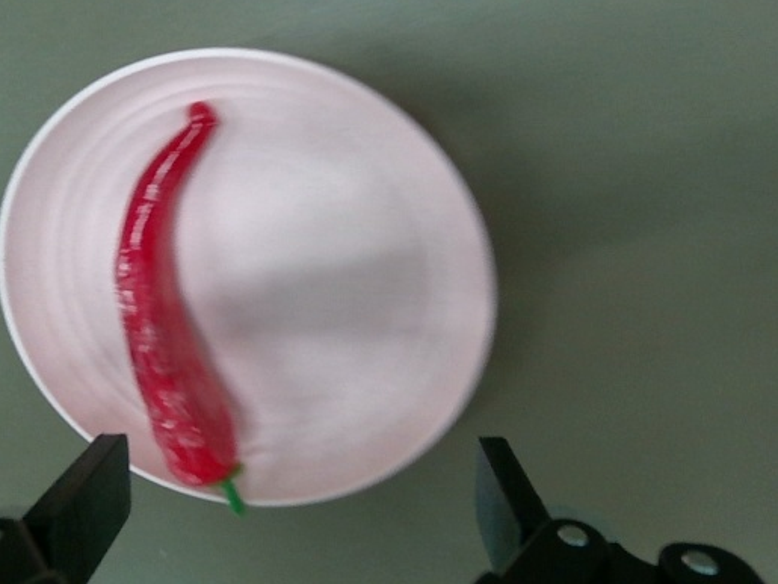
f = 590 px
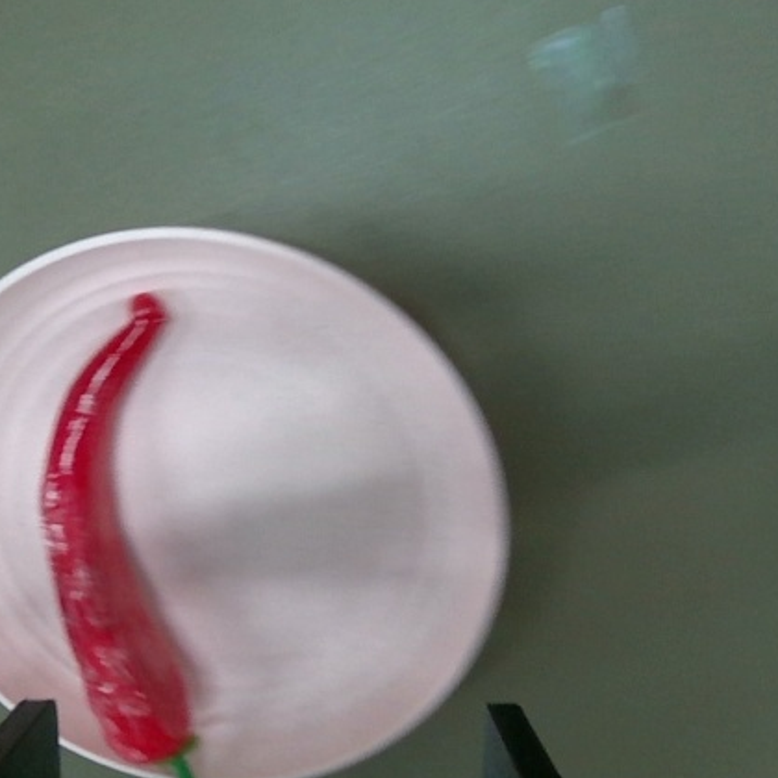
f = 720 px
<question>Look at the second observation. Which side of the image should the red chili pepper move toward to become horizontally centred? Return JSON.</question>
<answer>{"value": "right"}</answer>
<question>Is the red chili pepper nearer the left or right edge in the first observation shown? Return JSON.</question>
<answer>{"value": "left"}</answer>
